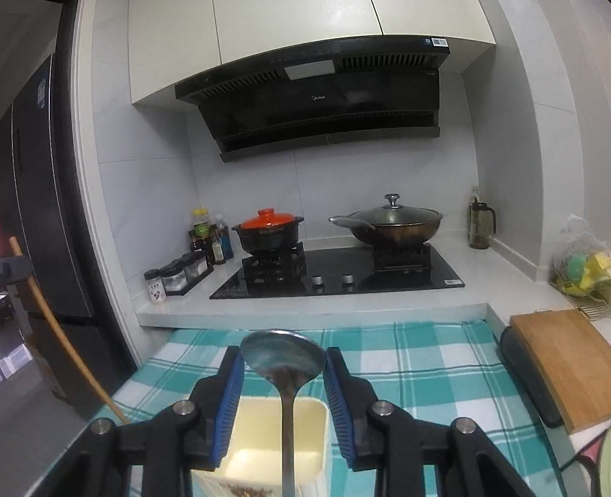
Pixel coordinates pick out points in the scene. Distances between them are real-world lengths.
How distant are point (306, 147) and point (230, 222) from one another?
483 mm

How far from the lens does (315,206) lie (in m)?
1.196

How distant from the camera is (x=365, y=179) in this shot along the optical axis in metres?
1.127

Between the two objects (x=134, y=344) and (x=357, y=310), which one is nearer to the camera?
(x=357, y=310)

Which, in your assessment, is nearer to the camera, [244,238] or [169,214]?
[244,238]

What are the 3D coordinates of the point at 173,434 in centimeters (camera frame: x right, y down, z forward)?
(-3.5, 5.0, 5.8)

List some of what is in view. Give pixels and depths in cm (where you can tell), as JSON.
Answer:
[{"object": "red-lidded pot", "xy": [268, 231], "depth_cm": 89.3}, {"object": "wooden cutting board", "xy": [572, 364]}, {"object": "white counter", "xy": [379, 307], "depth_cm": 66.0}, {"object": "dark fridge", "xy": [33, 236]}, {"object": "metal spoon", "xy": [285, 357], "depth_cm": 12.2}, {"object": "wok", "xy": [388, 226], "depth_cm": 76.3}]

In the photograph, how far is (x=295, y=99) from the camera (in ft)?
2.995

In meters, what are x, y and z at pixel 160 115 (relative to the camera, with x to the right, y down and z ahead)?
(-0.583, -0.573, 0.973)

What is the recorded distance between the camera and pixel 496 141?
31.18 inches

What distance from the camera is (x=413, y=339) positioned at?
58.8cm

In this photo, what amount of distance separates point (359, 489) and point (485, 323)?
49.9 cm

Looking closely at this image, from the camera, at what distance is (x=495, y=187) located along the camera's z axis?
873 millimetres

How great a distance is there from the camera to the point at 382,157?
1089 mm

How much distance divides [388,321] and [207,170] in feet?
3.350

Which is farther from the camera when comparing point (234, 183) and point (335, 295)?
point (234, 183)

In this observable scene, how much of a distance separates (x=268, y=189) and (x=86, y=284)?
824 millimetres

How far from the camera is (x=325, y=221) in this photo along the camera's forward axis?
1.208 m
